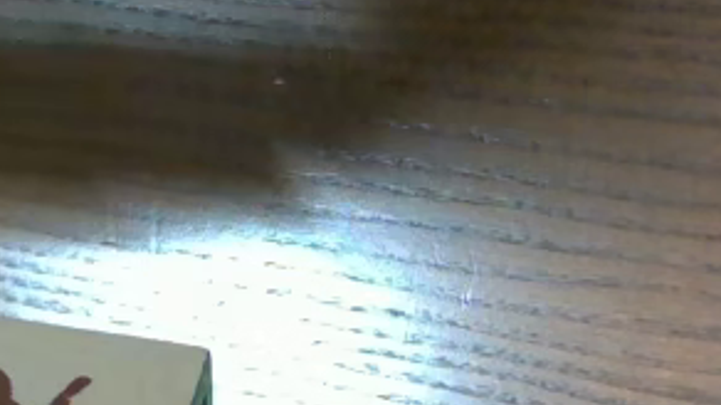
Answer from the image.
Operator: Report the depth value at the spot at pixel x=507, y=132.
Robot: From the lens, the spot at pixel x=507, y=132 is about 122 millimeters away.
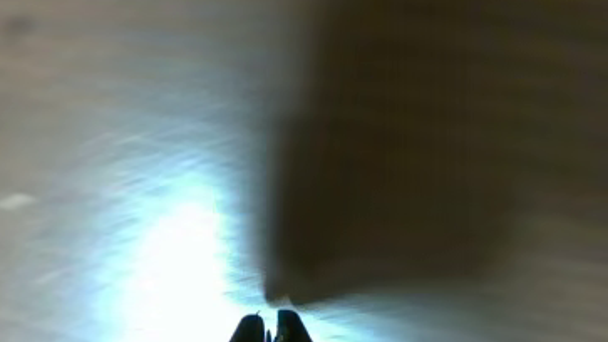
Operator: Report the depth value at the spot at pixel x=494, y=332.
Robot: From the lens, the spot at pixel x=494, y=332 is about 103 millimeters away.
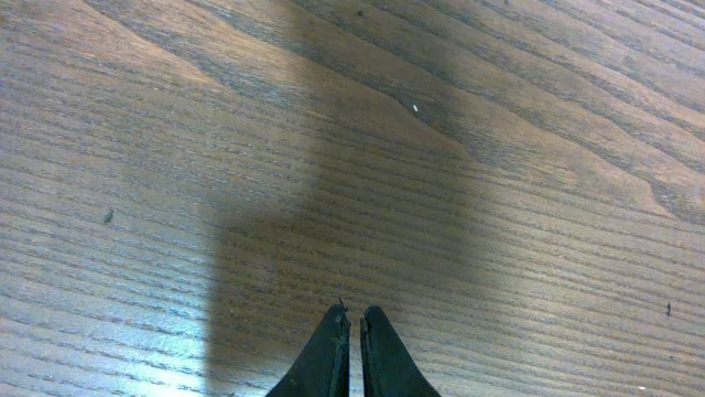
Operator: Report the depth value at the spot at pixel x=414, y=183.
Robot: From the lens, the spot at pixel x=414, y=183 is about 124 millimeters away.
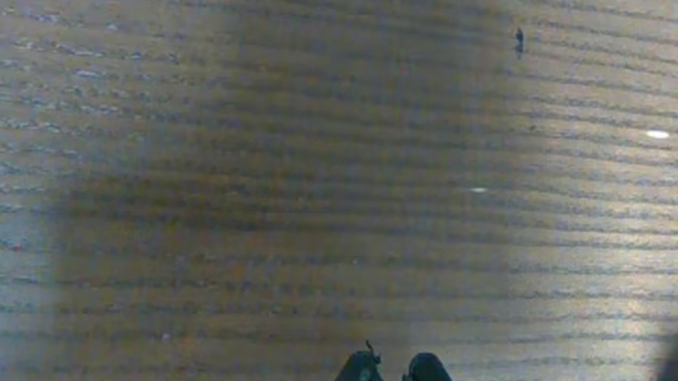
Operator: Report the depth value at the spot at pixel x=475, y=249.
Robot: From the lens, the spot at pixel x=475, y=249 is about 119 millimeters away.
